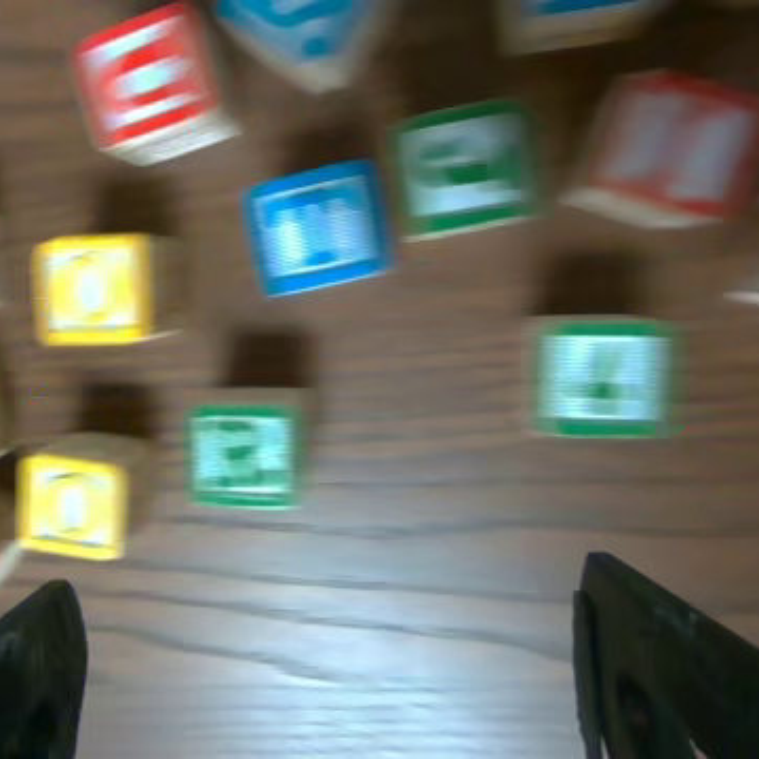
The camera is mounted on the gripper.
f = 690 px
Input: Which of the blue-lettered block near column 315, row 209 or the red-bordered cube near column 682, row 133 would a right-to-left scan of the image pass over first?
Output: the red-bordered cube
Input: If a person has spotted the blue-lettered block near column 315, row 209, is looking leftward in the picture the right advice for finding the red-bordered cube near column 682, row 133?
Output: no
